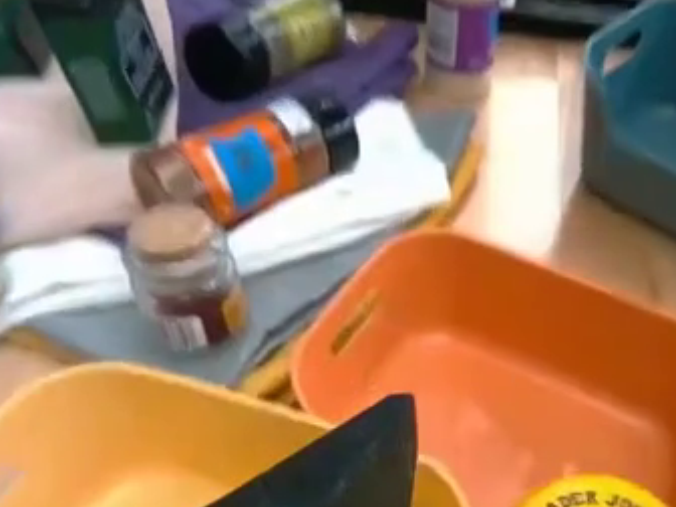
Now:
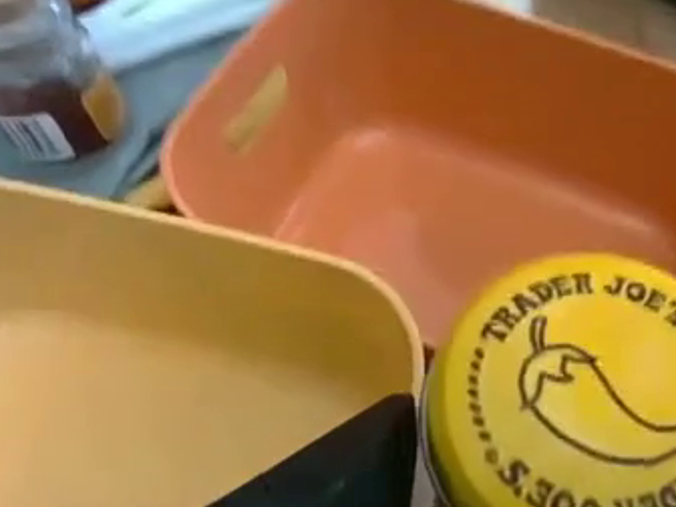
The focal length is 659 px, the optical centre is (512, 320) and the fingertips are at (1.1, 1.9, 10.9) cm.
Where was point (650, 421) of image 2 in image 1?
out of view
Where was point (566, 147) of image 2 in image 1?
[586, 360]
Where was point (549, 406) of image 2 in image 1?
out of view
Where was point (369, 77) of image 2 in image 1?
[435, 297]
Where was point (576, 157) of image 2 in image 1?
[594, 368]
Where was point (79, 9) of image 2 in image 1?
[225, 229]
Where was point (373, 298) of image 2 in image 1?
[438, 483]
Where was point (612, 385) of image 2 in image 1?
out of view
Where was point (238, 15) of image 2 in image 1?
[338, 239]
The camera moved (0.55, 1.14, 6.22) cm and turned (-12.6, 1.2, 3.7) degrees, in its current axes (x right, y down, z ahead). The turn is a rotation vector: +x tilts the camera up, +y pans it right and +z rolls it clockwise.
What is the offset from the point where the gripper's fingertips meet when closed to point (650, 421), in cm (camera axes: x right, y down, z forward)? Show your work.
In image 1: out of view, so can't triangulate
Depth by eye ≈ 9.0 cm
Right of the camera = (x − centre x) × depth / focal length = (650 − 512) × 9.0 / 659 = 1.9 cm
Down from the camera = (y − centre y) × depth / focal length = (421 − 320) × 9.0 / 659 = 1.4 cm
From the fingertips = (right, down, depth) − fingertips = (1.9, 1.4, 9.0) − (1.1, 1.9, 10.9) = (0.8, -0.5, -1.9) cm
Between the fingers? maybe
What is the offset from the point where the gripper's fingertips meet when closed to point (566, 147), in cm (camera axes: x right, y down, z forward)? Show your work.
In image 1: (586, 360)
Lens distortion: small
With the camera's turn undone = (586, 360) rotated by (12.6, -1.2, -3.7) degrees = (571, 210)
Parallax in y = 210 − 147 = 63 px
Pixels from centre = 210 − 320 = -110 px
Depth = (focal length × move down − pixels from centre × move ahead) / parallax = (659 × 1.14 − (-110) × 6.22) / 63 = (751.26 − (-684.2)) / 63 = 1435.46 / 63 = 22.8 cm
Right of the camera = (x − centre x) × depth / focal length = (566 − 512) × 22.8 / 659 = 1.9 cm
Down from the camera = (y − centre y) × depth / focal length = (147 − 320) × 22.8 / 659 = -6.0 cm
From the fingertips = (right, down, depth) − fingertips = (1.9, -6.0, 22.8) − (1.1, 1.9, 10.9) = (0.8, -7.9, 11.9) cm
Between the fingers? no
